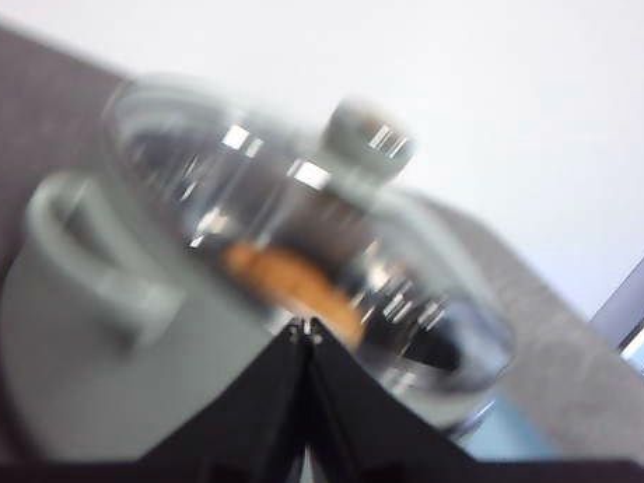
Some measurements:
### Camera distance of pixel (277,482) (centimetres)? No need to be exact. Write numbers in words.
ten centimetres

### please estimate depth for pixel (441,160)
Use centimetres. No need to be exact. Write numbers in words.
one hundred thirteen centimetres

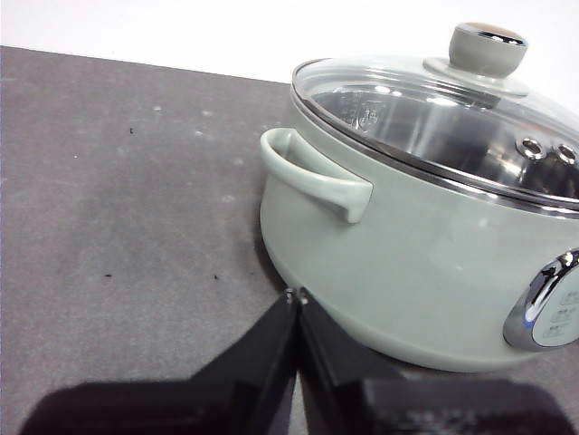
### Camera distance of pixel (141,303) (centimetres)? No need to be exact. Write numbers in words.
twenty-eight centimetres

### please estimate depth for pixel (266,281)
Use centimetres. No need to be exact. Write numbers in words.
thirty-two centimetres

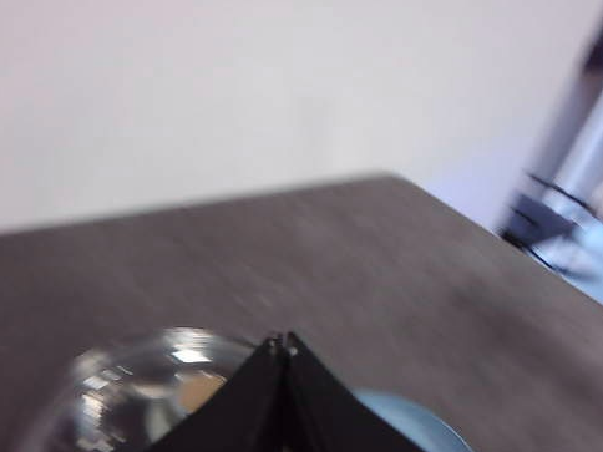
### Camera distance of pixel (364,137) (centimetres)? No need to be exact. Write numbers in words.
one hundred twenty centimetres

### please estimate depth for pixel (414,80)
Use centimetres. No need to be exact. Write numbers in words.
one hundred eighteen centimetres

